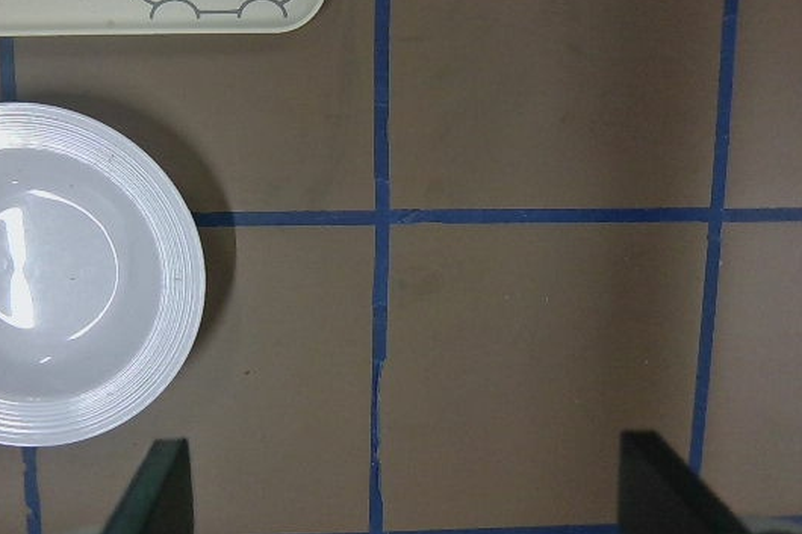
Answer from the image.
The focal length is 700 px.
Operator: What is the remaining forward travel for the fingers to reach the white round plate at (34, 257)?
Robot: approximately 30.6cm
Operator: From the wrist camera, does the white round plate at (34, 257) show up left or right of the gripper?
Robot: left
